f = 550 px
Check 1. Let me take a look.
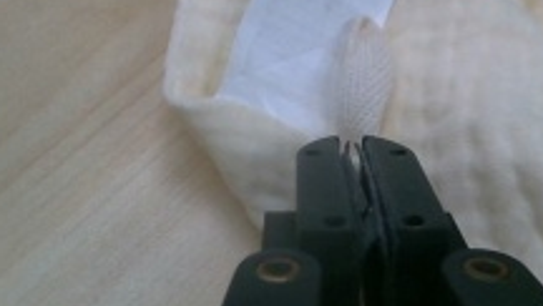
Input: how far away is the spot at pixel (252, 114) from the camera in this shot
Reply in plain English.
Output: It's roughly 0.106 m from the lens.
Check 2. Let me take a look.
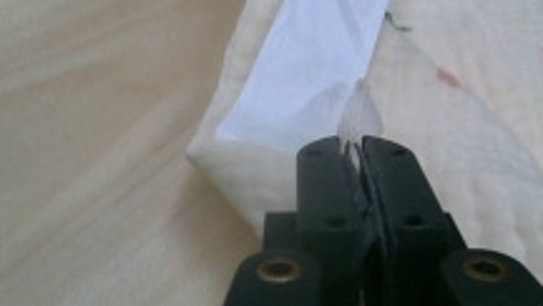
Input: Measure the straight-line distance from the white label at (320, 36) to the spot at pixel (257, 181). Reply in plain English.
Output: Close to 0.057 m.
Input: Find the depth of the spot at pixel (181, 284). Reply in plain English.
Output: Estimated at 0.140 m.
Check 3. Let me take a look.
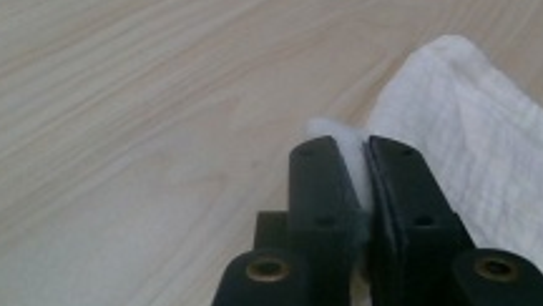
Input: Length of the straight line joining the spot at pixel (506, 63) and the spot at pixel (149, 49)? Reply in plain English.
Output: That's roughly 0.195 m.
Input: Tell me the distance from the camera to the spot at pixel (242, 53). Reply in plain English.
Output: 0.244 m or so.
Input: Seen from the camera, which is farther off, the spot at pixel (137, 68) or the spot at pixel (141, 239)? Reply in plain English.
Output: The spot at pixel (137, 68) is deeper.
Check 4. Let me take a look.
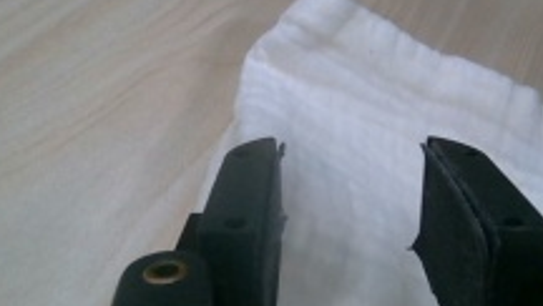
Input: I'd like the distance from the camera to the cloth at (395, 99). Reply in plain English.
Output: Looks like 0.180 m.
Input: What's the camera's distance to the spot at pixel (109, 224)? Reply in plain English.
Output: Looks like 0.143 m.
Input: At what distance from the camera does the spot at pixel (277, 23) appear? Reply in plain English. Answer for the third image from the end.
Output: It's about 0.155 m away.
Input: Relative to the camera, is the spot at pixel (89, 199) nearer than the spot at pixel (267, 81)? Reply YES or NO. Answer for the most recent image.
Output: YES
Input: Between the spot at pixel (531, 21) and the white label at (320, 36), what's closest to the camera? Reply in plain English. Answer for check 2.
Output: The white label at (320, 36), by the look of it.
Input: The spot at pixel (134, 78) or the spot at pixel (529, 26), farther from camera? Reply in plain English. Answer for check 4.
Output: Farther: the spot at pixel (529, 26)
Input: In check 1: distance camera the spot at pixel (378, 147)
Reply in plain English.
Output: About 0.097 m.
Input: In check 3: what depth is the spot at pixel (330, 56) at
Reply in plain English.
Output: That's 0.260 m.
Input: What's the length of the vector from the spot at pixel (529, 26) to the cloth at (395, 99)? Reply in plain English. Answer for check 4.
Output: Looks like 0.106 m.
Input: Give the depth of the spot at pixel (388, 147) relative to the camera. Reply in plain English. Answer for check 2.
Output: I'd estimate 0.097 m.
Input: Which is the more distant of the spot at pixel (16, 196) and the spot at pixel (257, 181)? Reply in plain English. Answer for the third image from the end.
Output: I'd go with the spot at pixel (16, 196).
